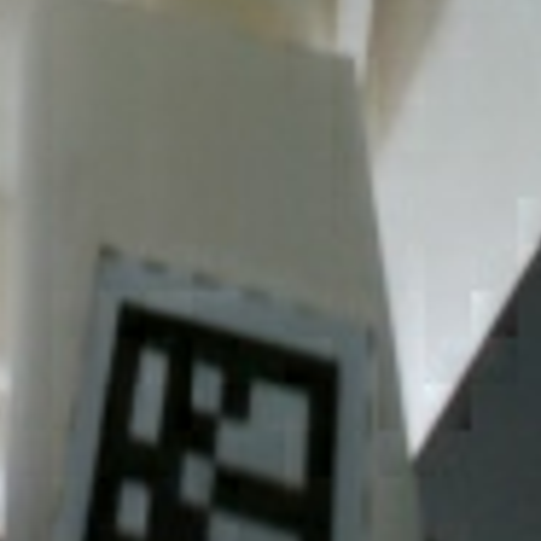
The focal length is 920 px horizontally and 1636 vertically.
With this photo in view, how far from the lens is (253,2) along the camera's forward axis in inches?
4.19

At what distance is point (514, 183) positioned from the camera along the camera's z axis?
114 millimetres

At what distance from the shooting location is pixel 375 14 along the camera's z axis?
0.389 ft

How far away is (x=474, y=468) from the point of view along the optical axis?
19.0cm

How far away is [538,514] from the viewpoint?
19.4 cm
